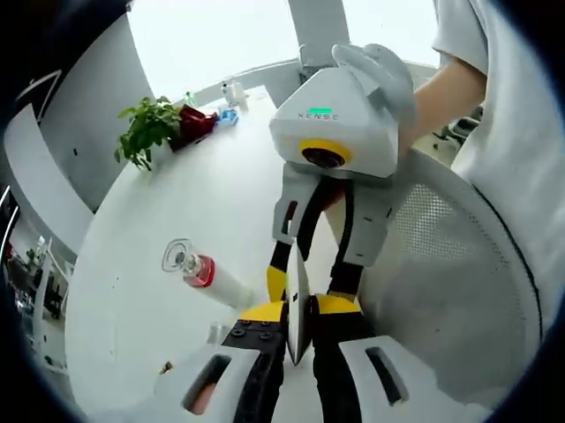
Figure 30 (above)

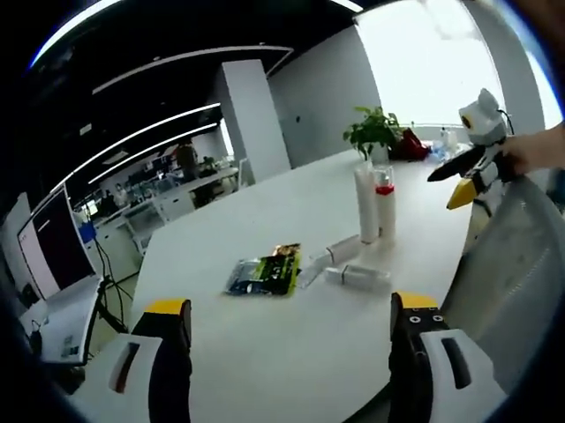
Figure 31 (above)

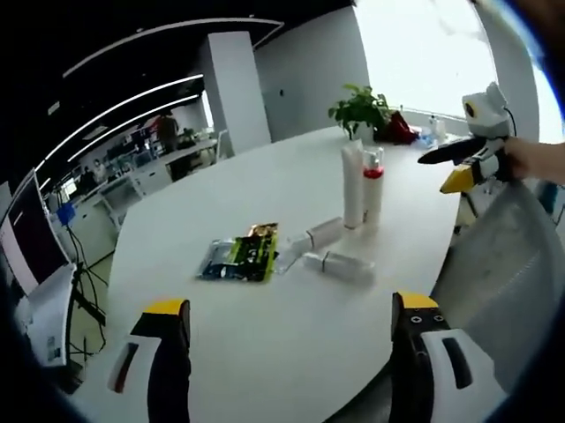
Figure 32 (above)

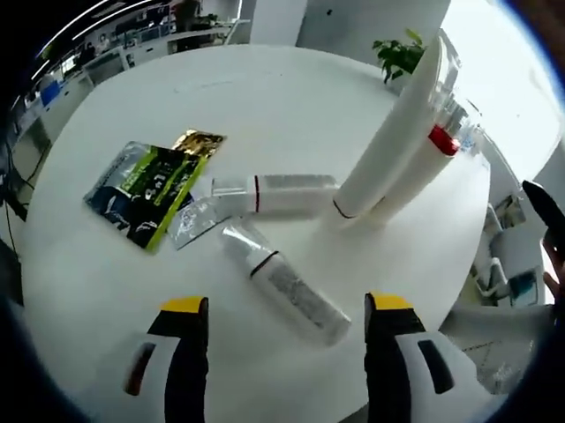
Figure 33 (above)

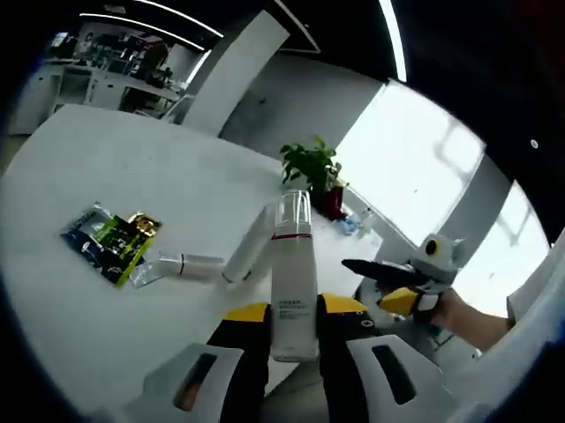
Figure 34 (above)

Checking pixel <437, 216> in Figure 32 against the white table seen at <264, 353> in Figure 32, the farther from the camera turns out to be pixel <437, 216> in Figure 32.
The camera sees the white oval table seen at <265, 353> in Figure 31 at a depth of 21.7 cm.
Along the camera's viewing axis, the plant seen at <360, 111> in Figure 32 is 83.6 cm out.
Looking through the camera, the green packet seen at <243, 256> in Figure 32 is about 36.5 cm away.
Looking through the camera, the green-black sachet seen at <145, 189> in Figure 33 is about 16.5 cm away.
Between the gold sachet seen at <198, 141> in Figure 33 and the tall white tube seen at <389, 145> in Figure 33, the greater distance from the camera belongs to the gold sachet.
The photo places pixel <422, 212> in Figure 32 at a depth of 37.2 cm.
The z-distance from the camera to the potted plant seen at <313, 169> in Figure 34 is 97.2 cm.
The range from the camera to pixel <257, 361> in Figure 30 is 4.8 cm.
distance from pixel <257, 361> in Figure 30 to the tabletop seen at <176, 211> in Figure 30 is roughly 52.7 cm
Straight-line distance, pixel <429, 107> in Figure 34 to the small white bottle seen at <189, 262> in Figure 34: 301.0 cm.
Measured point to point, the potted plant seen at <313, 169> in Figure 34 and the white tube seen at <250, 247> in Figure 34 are 79.1 cm apart.
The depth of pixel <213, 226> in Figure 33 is 16.5 cm.
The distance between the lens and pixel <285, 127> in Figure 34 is 283.2 cm.
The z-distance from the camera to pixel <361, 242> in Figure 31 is 37.5 cm.
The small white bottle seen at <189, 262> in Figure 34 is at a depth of 26.4 cm.
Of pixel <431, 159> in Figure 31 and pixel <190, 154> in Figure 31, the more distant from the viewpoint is pixel <190, 154> in Figure 31.
